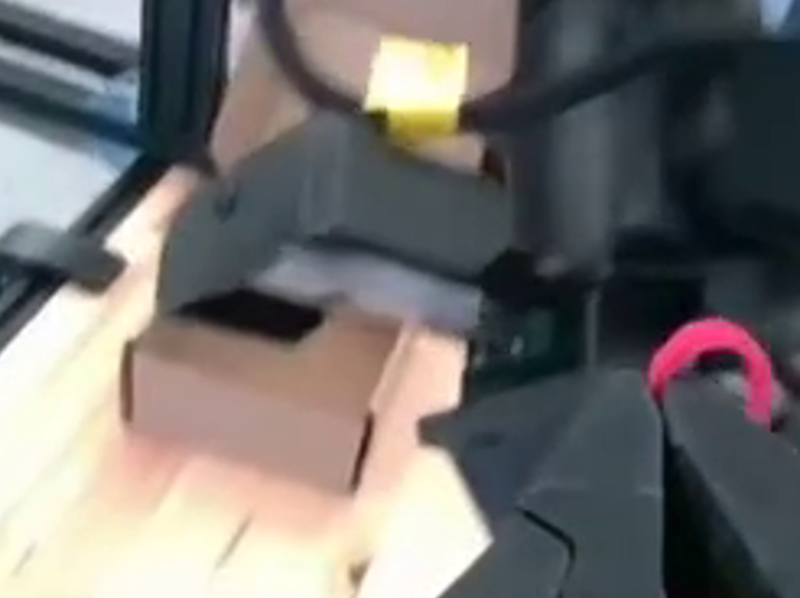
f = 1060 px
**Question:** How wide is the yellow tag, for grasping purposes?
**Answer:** 1.5 centimeters

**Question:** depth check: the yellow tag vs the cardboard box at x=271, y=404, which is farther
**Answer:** the cardboard box

